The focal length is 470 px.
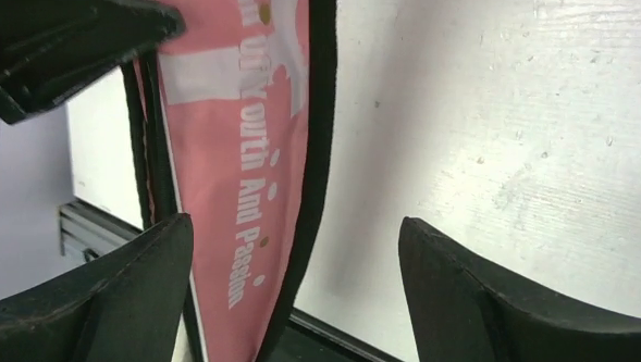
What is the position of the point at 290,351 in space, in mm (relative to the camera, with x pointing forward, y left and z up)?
(513, 33, -183)

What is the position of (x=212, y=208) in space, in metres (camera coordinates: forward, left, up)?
(0.266, 0.061, -0.015)

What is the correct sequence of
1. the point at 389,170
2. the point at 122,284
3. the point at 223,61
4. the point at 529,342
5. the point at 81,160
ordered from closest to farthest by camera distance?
1. the point at 529,342
2. the point at 122,284
3. the point at 223,61
4. the point at 389,170
5. the point at 81,160

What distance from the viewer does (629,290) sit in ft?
1.014

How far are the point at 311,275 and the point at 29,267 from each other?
557mm

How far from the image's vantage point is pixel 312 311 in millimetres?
481

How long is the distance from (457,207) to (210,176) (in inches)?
7.84

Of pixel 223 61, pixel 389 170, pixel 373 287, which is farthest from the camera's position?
pixel 373 287

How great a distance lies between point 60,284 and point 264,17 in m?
0.185

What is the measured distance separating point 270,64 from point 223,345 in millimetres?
197

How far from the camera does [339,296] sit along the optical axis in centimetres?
45.5

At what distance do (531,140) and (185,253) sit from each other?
0.870ft

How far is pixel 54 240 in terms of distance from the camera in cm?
78.0

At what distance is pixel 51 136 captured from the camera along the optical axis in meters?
0.721

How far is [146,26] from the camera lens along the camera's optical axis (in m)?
0.201

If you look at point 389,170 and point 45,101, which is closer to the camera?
point 45,101

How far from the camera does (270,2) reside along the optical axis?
9.37 inches

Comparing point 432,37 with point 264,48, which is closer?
point 264,48

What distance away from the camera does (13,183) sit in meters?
0.705

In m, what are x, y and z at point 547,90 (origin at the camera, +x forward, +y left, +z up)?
(0.312, -0.149, 0.059)

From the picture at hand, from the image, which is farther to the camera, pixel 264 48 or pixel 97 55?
pixel 264 48

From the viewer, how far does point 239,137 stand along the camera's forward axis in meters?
0.258

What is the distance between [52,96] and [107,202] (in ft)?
1.725
